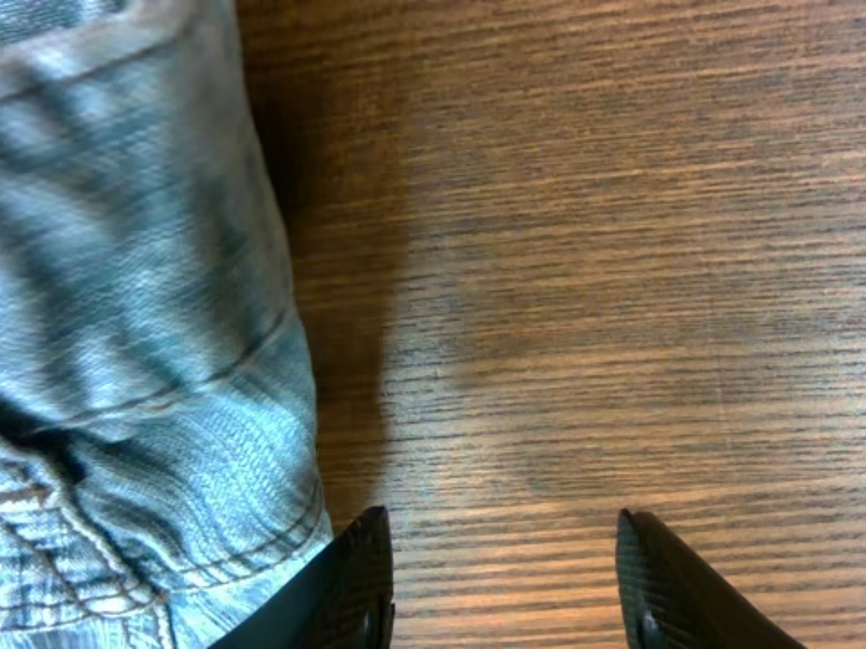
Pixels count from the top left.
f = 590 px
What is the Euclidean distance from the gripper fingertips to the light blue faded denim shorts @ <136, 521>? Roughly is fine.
Looks like 6 centimetres.

